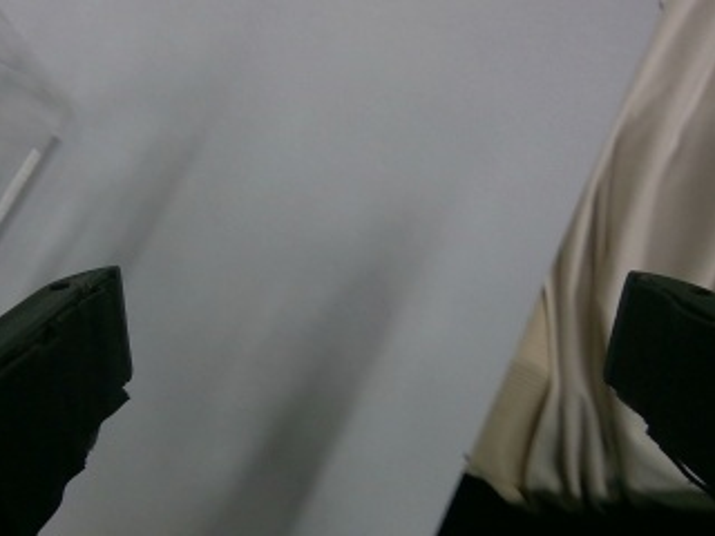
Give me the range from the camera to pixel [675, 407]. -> It's about 7.9 cm away.
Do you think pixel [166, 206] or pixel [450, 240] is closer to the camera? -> The closer one is pixel [166, 206].
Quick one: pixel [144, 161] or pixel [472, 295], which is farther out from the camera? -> Probably pixel [472, 295].
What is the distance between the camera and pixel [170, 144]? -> About 15.9 cm from the camera.
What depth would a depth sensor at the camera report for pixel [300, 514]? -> That's 16.0 cm.
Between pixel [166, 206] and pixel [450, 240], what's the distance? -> Somewhere around 10.1 cm.
